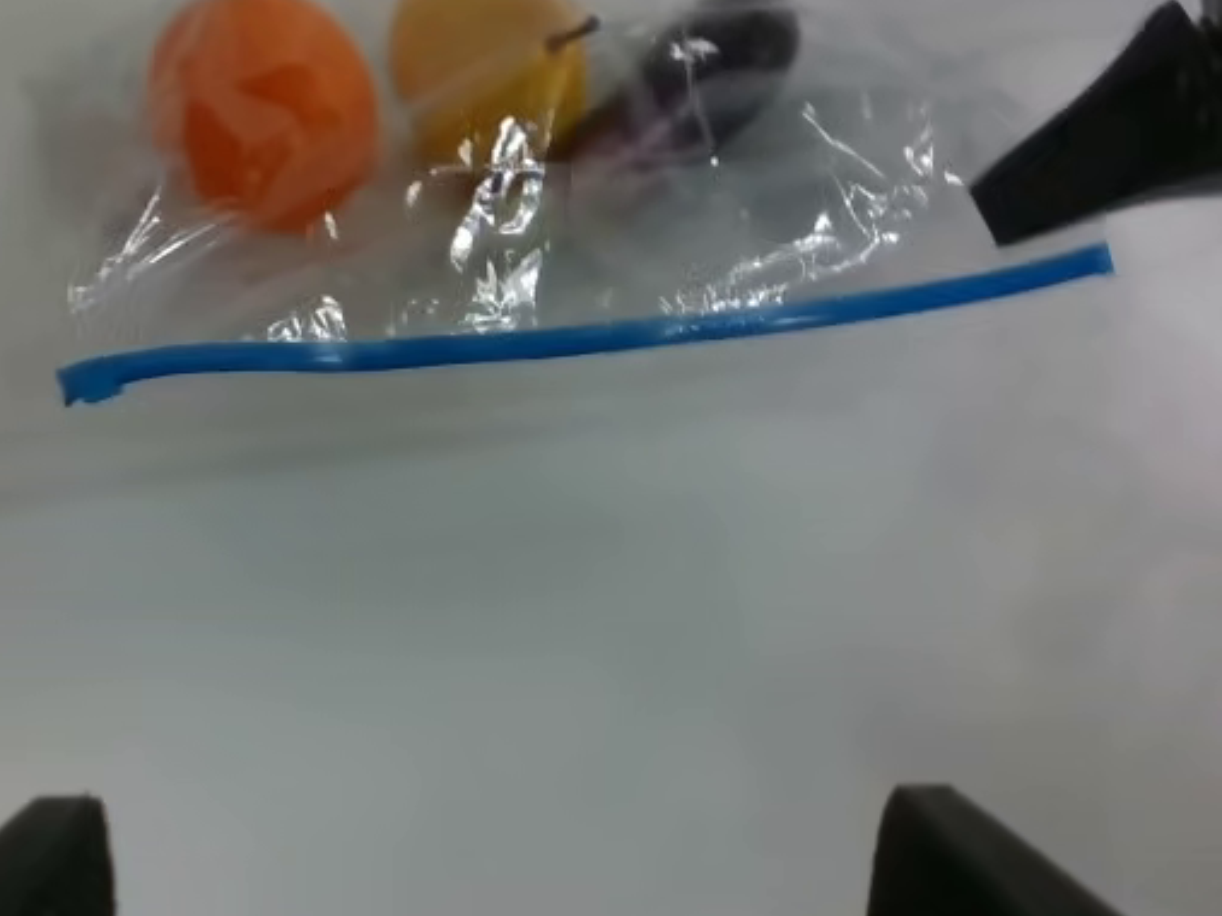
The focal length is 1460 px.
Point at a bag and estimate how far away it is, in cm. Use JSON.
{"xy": [485, 189], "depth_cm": 48.8}
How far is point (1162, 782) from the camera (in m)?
0.440
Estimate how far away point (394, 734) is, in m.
0.413
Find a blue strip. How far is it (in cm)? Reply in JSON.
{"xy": [100, 377], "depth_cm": 38.7}
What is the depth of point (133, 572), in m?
0.428
